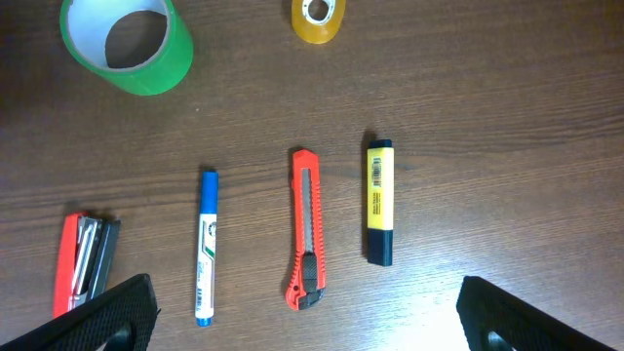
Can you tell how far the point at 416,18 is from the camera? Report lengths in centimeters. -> Maybe 32.3 centimeters.
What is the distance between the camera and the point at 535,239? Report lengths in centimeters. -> 32.1 centimeters or so.
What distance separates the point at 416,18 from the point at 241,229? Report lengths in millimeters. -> Approximately 276 millimeters.
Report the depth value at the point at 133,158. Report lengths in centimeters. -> 29.5 centimeters.
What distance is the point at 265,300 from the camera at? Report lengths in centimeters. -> Depth: 29.8 centimeters.
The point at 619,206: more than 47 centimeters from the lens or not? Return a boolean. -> False
